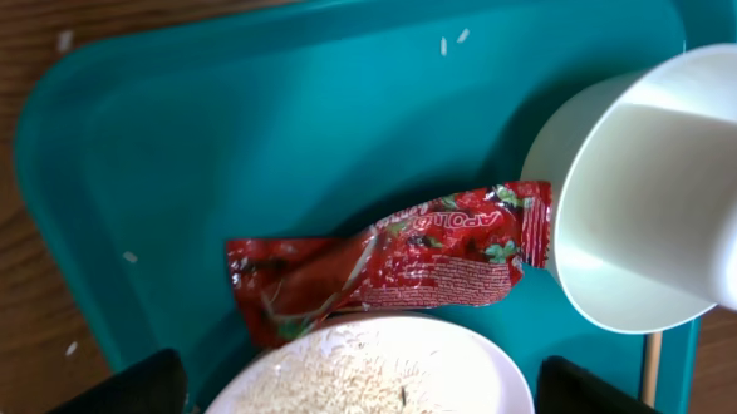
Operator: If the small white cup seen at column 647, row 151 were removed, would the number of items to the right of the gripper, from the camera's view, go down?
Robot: yes
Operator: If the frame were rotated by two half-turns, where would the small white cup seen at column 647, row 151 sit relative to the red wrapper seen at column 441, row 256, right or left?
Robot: right
